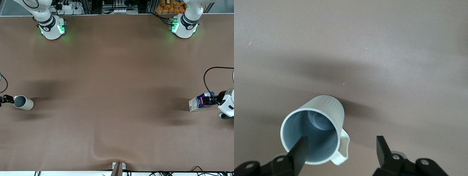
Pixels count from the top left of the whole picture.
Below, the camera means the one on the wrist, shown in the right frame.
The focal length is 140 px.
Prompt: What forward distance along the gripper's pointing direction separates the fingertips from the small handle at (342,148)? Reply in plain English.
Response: The forward offset of the small handle at (342,148) from the gripper's fingertips along the gripper's axis is 123 mm.

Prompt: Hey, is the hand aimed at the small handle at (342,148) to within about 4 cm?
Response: no

